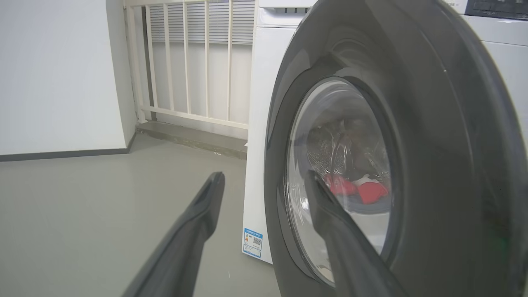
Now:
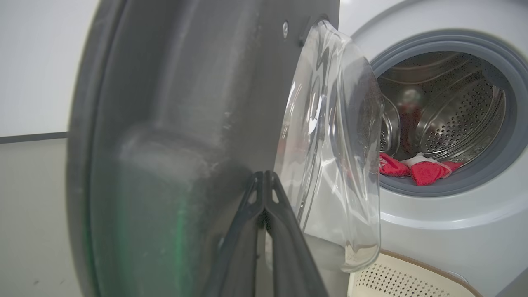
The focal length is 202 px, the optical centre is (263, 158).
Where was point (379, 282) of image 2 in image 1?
out of view
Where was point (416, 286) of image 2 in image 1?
out of view
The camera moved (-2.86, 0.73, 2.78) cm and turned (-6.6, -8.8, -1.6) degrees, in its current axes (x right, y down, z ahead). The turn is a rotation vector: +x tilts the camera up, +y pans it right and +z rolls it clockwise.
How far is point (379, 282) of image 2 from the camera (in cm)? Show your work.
Match in image 1: out of view, so can't triangulate
Depth ≈ 55.7 cm
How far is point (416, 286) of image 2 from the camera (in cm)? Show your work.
Match in image 1: out of view, so can't triangulate
Depth ≈ 50.8 cm
